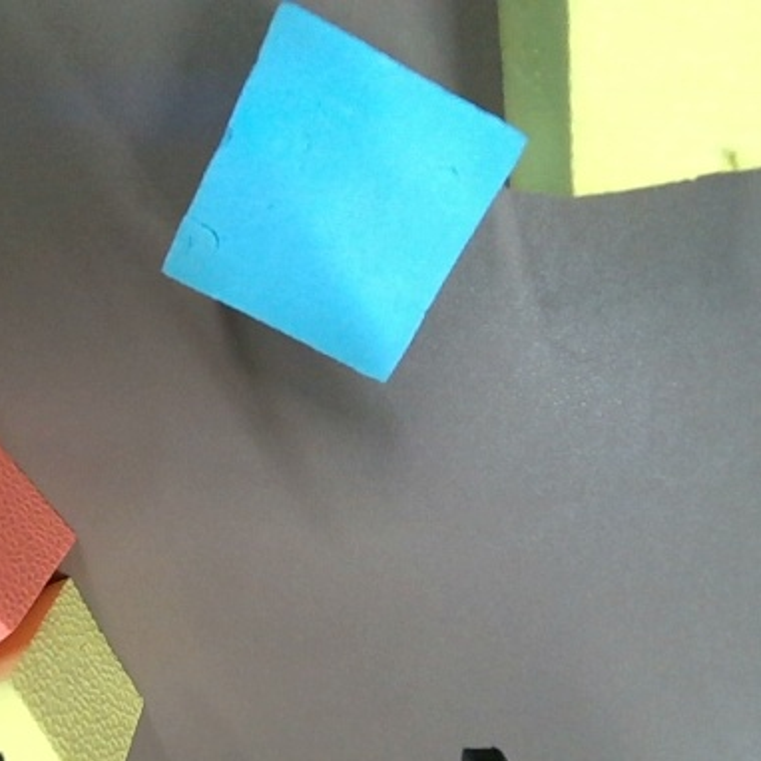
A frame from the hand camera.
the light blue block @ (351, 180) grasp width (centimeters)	6
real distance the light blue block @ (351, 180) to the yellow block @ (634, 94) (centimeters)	6
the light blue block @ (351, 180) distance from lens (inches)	7
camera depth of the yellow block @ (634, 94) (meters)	0.15
